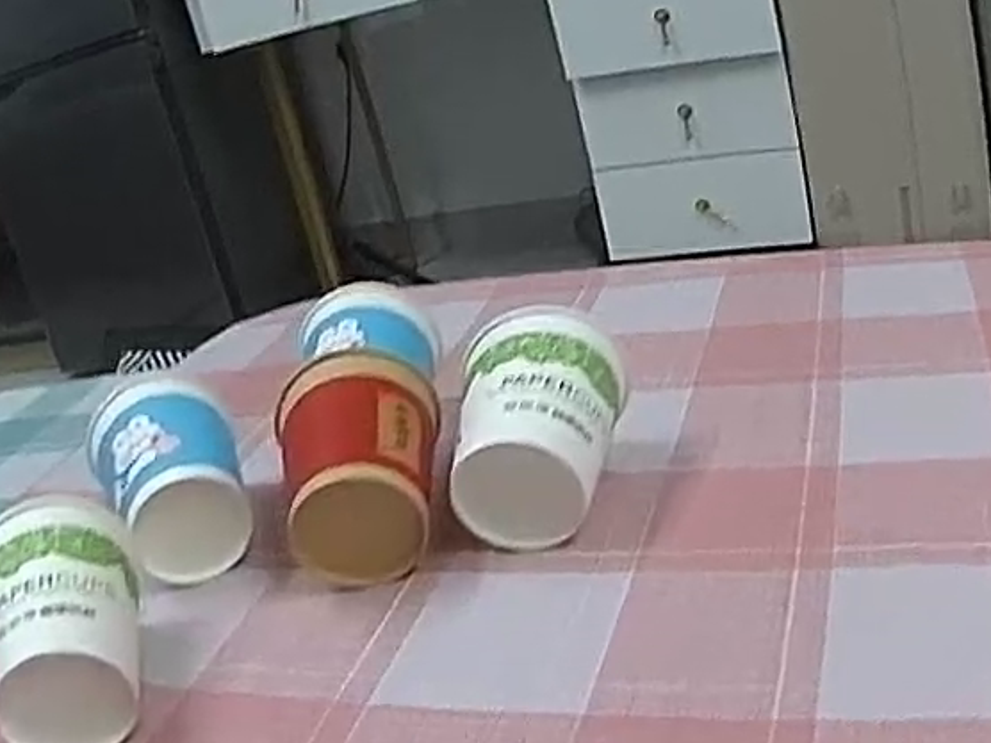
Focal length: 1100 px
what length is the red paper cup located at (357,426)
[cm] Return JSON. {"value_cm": 10.2}
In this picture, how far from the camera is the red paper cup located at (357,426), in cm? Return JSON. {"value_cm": 44.0}
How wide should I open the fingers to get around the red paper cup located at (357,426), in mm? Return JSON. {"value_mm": 61}
